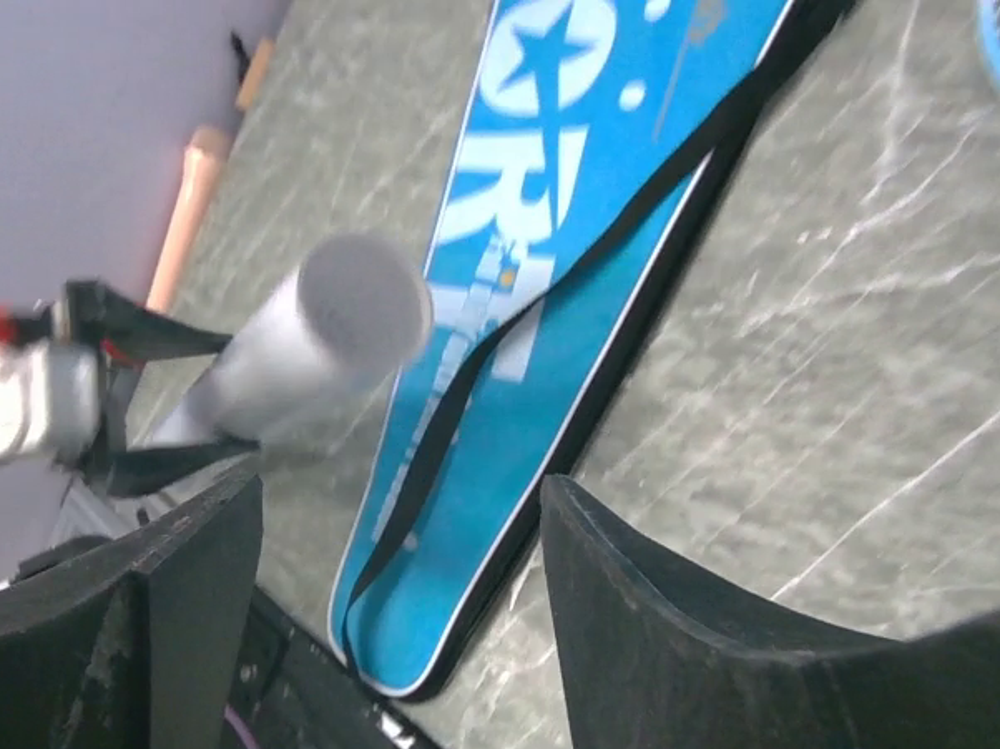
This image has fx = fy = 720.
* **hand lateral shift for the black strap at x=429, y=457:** right 0.8 centimeters
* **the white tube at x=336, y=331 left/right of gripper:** left
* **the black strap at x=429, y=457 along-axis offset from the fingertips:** 19.6 centimeters
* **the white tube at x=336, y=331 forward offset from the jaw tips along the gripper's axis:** 15.2 centimeters
